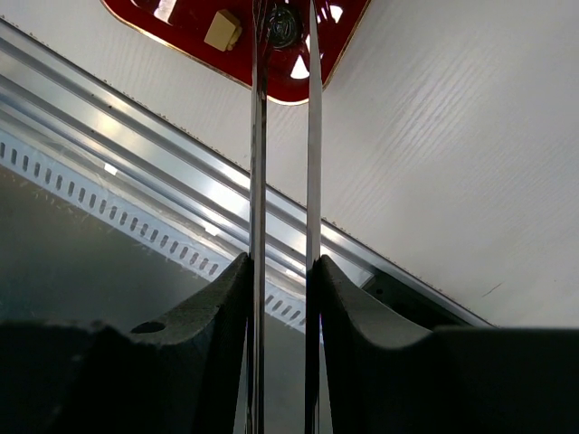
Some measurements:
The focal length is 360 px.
Prompt: Relative to the gripper, how far over to the left or right is the red tray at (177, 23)? Answer in a sentence.
Response: The left/right gap between the gripper fingers and the red tray measures 75 mm to the left.

